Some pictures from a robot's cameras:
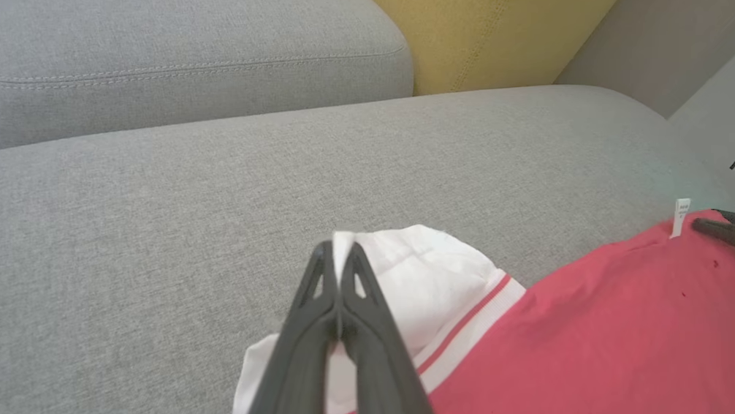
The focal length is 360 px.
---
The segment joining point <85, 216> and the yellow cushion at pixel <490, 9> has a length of five hundred thirty-four millimetres.
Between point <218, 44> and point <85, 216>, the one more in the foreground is point <85, 216>.
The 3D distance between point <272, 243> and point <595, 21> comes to six hundred eighty-eight millimetres.
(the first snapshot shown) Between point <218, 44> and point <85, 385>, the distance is three hundred fifty-one millimetres.
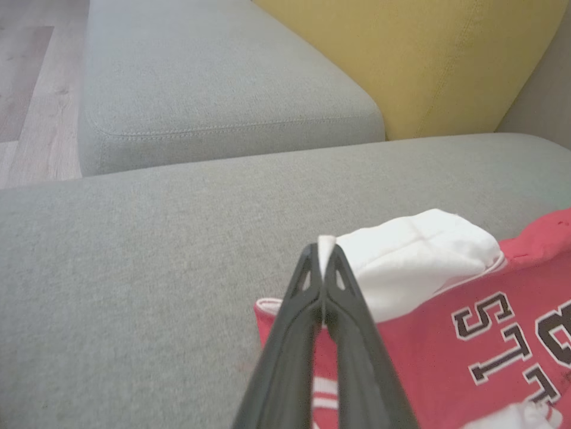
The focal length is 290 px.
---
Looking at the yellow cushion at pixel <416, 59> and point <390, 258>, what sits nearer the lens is point <390, 258>.
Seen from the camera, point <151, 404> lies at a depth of one hundred sixty-seven millimetres.
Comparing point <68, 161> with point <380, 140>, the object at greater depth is point <68, 161>.
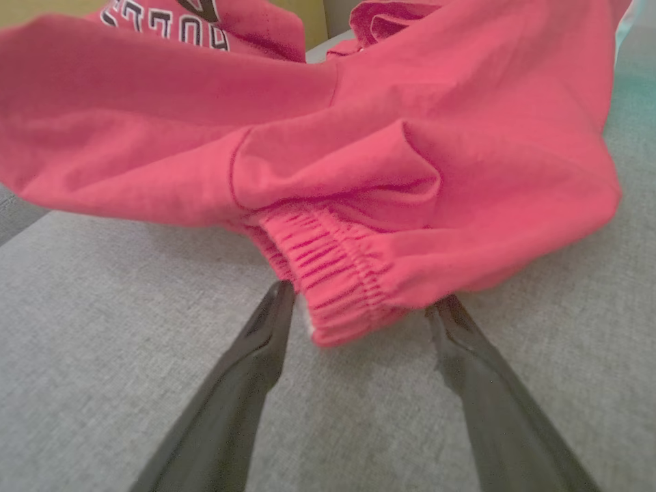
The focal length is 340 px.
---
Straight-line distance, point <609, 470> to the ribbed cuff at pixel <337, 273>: ninety-two millimetres.
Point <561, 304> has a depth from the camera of one hundred fifteen millimetres.
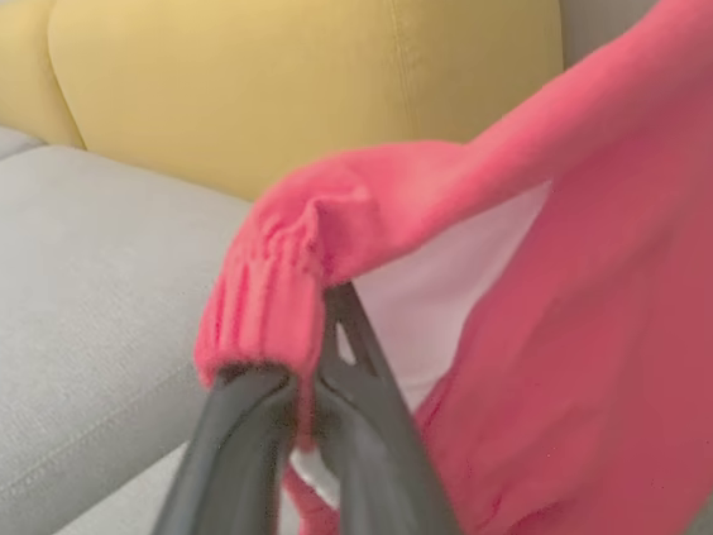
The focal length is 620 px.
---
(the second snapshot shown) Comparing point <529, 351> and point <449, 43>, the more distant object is point <449, 43>.
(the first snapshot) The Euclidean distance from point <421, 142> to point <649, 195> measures two hundred twenty-nine millimetres.
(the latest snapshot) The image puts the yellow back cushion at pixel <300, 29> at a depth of six hundred seventy-nine millimetres.
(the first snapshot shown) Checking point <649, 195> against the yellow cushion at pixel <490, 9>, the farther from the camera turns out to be the yellow cushion at pixel <490, 9>.
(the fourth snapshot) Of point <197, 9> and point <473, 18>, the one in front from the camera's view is point <473, 18>.
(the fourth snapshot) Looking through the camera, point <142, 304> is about six hundred thirty-two millimetres away.
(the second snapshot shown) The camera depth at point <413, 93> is five hundred eighty-six millimetres.
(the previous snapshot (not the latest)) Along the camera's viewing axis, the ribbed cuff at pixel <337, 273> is ninety-four millimetres out.
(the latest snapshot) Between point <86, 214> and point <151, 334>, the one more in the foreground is point <151, 334>.
